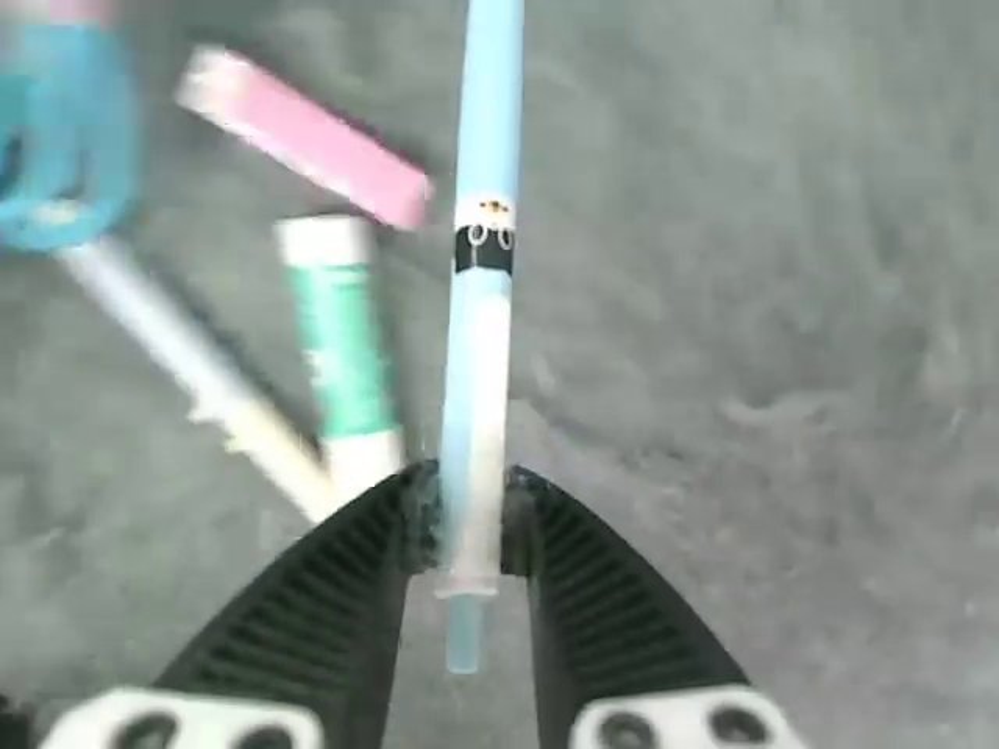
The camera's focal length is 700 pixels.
| farthest of the light blue pen at x=486, y=266 and the glue stick | the glue stick |
| viewer distance to the pink eraser | 7 inches |
| longest side of the pink eraser | 3 inches |
